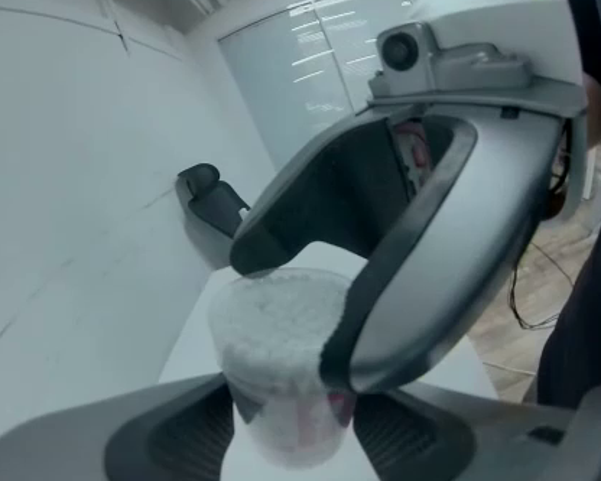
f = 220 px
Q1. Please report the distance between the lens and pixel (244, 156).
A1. 245.6 centimetres

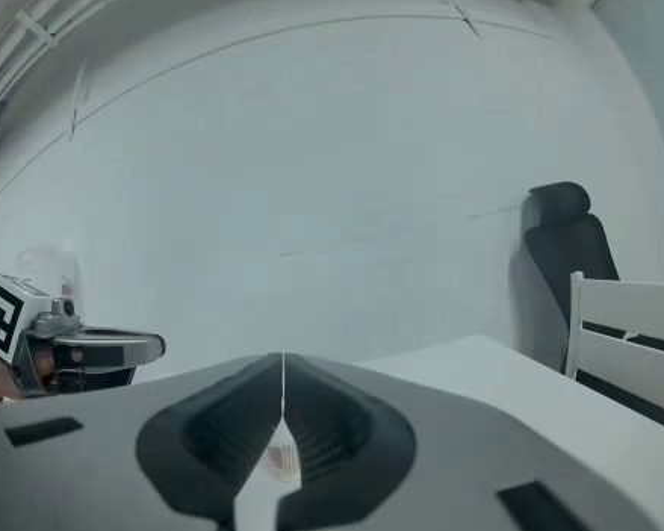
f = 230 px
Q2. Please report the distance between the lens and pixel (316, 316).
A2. 80.5 centimetres

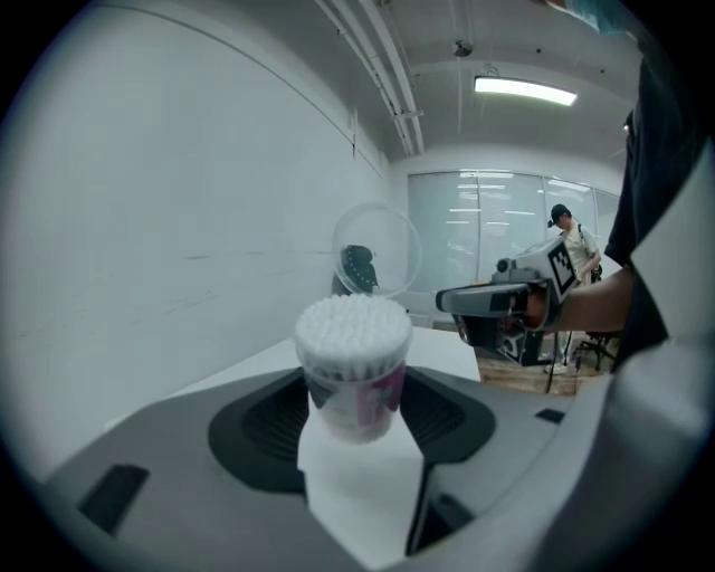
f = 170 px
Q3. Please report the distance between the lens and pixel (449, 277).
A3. 236.9 centimetres

